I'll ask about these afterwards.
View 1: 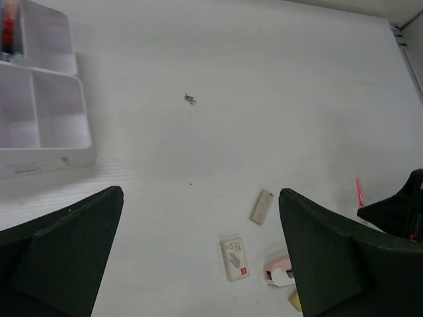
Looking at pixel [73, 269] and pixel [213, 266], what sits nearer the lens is pixel [73, 269].
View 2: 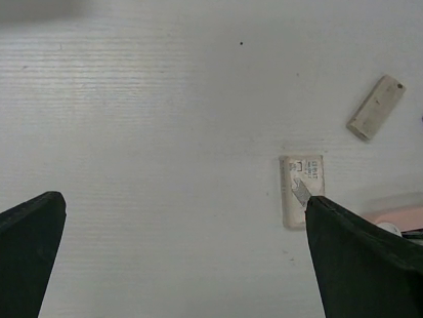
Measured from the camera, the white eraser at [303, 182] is 302 millimetres away.
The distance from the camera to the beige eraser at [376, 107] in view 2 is 320 millimetres.
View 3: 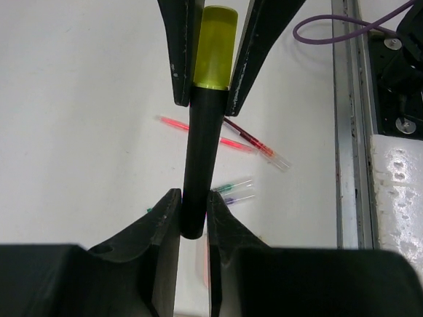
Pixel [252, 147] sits 401 millimetres from the camera.
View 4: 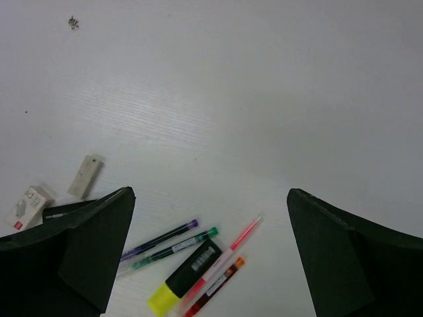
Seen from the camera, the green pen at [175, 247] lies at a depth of 314 millimetres.
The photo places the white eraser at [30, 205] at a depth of 322 millimetres.
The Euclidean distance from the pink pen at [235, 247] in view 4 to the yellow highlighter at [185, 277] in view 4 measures 68 millimetres.
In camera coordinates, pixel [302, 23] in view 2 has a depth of 327 millimetres.
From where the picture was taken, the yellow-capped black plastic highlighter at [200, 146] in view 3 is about 126 millimetres away.
